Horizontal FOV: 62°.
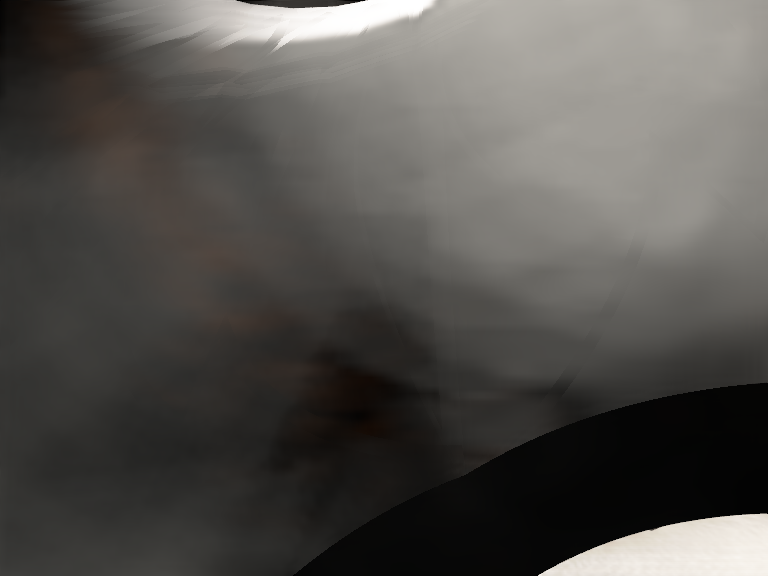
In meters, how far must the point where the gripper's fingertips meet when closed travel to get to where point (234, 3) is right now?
0.082

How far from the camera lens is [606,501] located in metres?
0.019

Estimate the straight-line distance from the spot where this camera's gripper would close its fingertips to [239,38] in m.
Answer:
0.081

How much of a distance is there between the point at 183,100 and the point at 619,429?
5.7cm

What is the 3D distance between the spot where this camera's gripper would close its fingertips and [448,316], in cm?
13.8

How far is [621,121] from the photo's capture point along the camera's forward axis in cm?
3.2

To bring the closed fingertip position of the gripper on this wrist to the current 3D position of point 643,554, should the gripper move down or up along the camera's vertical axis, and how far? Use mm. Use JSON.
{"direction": "down", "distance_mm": 23}

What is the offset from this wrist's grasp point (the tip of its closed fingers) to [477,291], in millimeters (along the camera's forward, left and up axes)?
(-137, 6, 2)

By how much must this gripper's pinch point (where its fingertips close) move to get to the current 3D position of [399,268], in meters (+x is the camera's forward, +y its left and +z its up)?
(-0.134, 0.009, 0.003)

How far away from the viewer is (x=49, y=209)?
45 mm

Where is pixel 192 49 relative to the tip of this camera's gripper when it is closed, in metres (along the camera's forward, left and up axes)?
(-0.072, 0.037, 0.037)

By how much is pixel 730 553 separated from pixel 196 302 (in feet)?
0.187

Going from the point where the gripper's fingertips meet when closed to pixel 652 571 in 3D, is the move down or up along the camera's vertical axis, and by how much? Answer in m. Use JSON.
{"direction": "down", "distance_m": 0.024}

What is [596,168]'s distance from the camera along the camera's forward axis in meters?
0.029

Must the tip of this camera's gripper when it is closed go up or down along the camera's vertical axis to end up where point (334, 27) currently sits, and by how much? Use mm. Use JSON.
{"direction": "up", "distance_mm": 45}

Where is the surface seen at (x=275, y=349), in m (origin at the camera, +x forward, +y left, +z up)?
(0.028, 0.005, -0.003)
